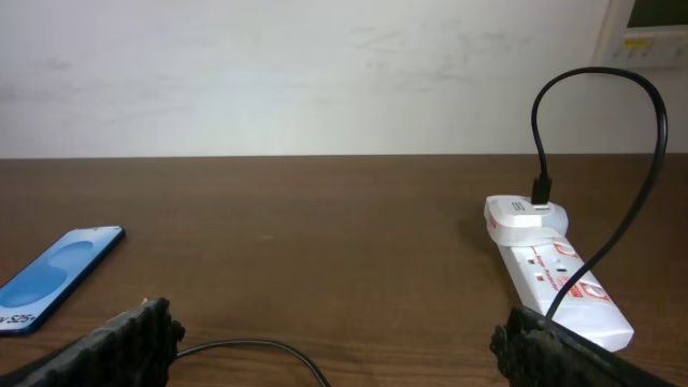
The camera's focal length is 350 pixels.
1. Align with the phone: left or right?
left
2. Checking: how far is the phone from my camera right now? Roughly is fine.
approximately 35 cm
